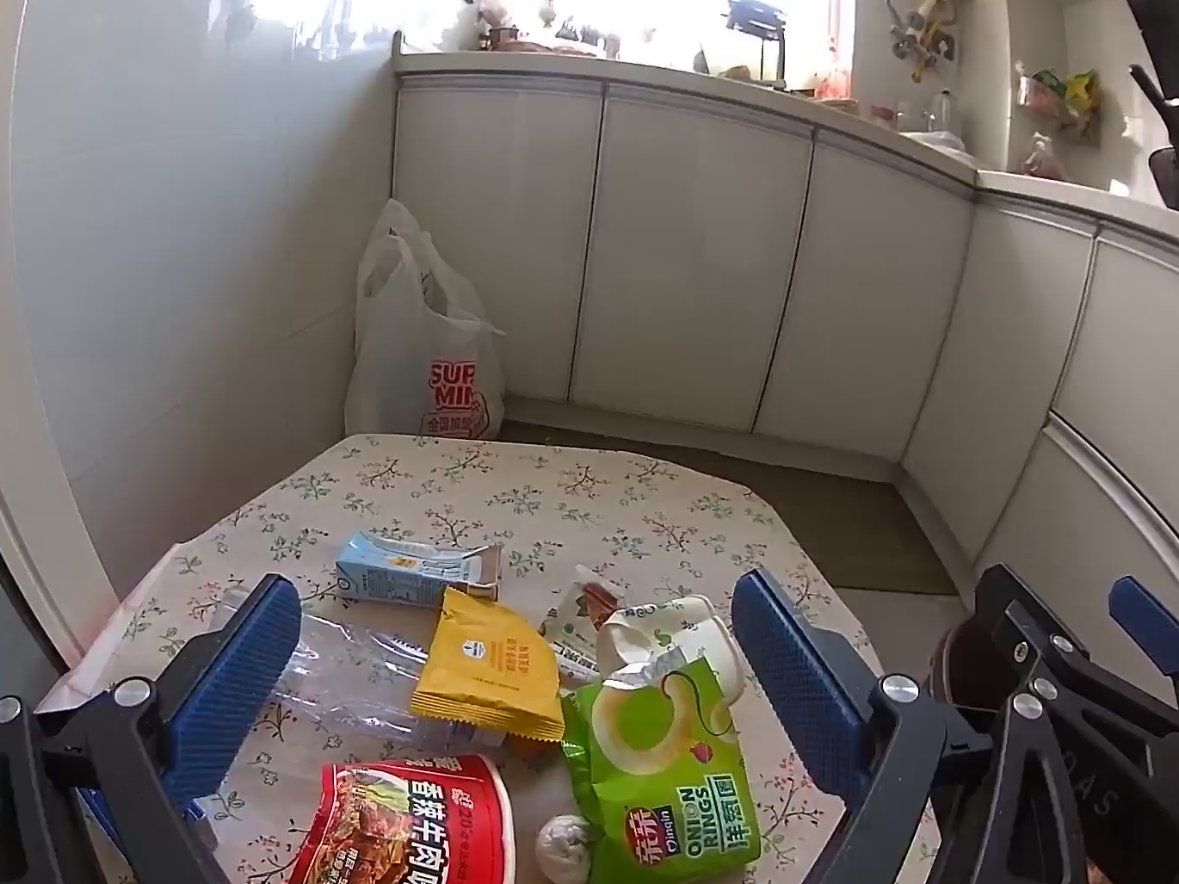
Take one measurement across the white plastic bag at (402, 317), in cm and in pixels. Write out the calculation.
True span ≈ 22.4 cm
Endpoints: (356, 316), (485, 320)
Span in the image = √((485 − 356)² + (320 − 316)²) = 129 px
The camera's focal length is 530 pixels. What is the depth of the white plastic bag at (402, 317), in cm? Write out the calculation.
Distance from the camera = focal length × true span / span in the image = 530 × 22.4 / 129 = 92.0 cm
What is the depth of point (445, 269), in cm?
91.4
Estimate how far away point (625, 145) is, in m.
0.838
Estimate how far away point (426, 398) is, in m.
0.899
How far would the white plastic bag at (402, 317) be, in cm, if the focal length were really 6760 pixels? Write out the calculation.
Distance from the camera = focal length × true span / span in the image = 6760 × 22.4 / 129 = 1173.8 cm
